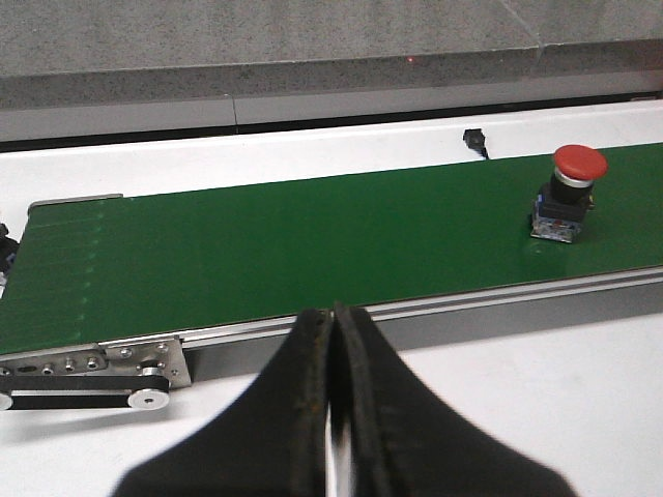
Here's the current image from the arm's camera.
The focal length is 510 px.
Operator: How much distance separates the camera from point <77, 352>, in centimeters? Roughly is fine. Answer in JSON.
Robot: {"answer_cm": 34}
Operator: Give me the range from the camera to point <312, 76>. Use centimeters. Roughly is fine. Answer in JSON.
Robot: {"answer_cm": 59}
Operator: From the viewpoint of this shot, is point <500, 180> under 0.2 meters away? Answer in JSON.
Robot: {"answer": false}
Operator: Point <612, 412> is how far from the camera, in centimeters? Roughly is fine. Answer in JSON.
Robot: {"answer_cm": 39}
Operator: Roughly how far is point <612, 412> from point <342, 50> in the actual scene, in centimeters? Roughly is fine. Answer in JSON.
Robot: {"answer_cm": 45}
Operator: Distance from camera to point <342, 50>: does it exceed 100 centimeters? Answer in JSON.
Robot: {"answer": false}
